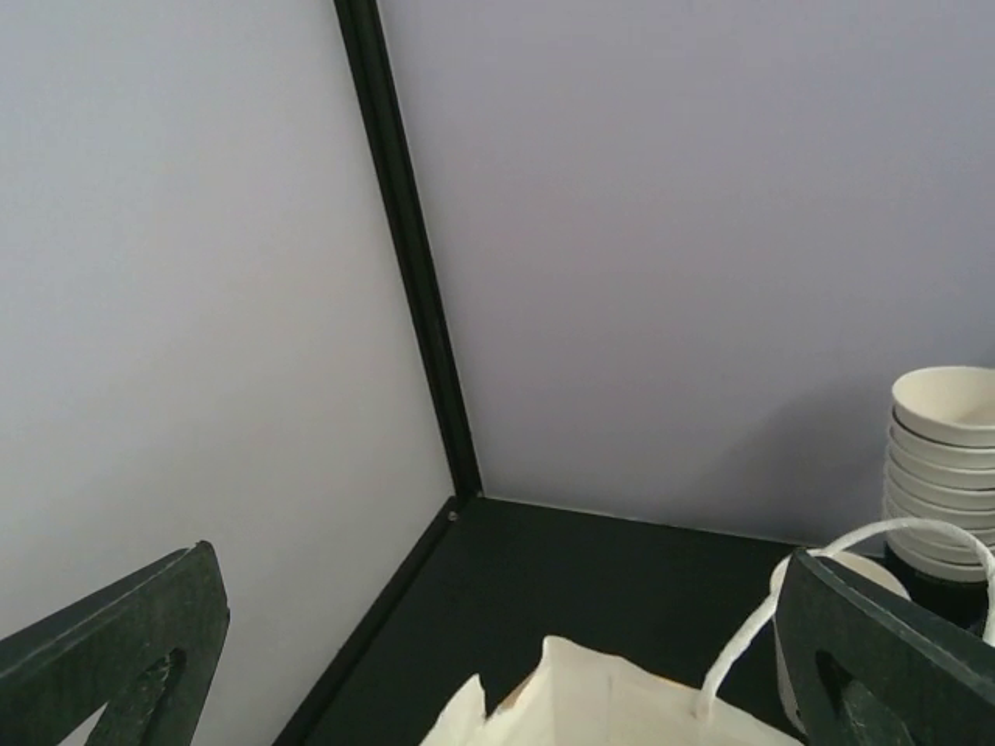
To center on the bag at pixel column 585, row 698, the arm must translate right.
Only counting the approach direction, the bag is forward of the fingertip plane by 110 millimeters.
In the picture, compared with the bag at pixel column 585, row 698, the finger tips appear higher.
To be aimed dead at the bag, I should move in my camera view down.
